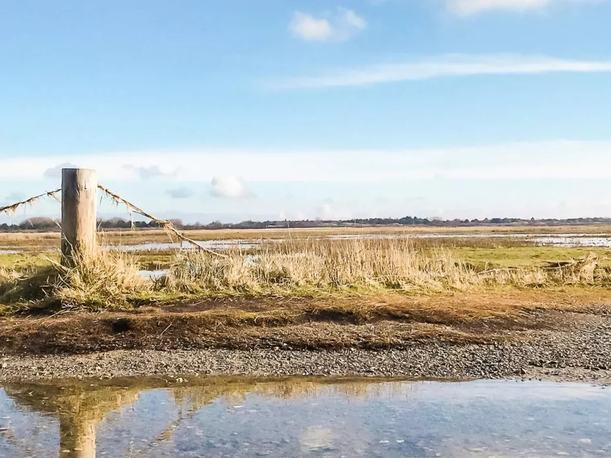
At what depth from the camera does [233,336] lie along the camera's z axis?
12922mm

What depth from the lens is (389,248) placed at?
23060 millimetres

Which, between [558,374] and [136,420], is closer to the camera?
[136,420]

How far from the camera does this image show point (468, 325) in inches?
550

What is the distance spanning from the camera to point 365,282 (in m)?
19.0

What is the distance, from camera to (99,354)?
38.9ft

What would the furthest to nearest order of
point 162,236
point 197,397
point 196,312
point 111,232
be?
point 162,236 → point 111,232 → point 196,312 → point 197,397

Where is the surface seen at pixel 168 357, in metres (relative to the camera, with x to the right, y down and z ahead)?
(-2.18, 2.04, 11.64)

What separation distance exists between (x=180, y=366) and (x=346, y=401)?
3119 millimetres

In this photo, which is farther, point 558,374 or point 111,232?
point 111,232

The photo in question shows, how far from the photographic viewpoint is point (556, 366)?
1095cm

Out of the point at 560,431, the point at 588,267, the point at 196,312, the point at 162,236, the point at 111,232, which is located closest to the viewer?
the point at 560,431

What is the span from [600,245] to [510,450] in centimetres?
4451

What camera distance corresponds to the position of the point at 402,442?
24.1 ft

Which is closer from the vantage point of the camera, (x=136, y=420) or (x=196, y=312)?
(x=136, y=420)

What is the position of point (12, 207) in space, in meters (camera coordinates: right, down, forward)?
(-7.05, -0.53, 17.51)

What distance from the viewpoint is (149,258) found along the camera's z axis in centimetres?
3358

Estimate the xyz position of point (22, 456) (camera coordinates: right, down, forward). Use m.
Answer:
(-2.68, 2.15, 6.96)

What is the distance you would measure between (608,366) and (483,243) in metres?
38.9

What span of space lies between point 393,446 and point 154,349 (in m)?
6.02

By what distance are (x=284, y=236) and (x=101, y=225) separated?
51.4 meters

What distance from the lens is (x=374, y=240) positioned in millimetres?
30986

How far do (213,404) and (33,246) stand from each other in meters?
42.5
